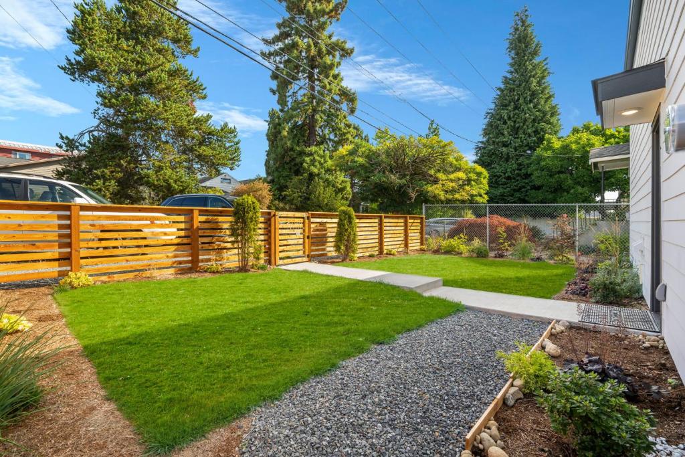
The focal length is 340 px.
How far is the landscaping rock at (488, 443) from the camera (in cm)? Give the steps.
Opposite edges: (481, 432), (490, 447)
Physical size ~ 9.9 cm
Apparent size = sqrt((490 - 481)**2 + (447 - 432)**2) = 17 px
Depth = focal length * physical size / apparent size = 340 * 9.9 / 17 = 198.0 cm
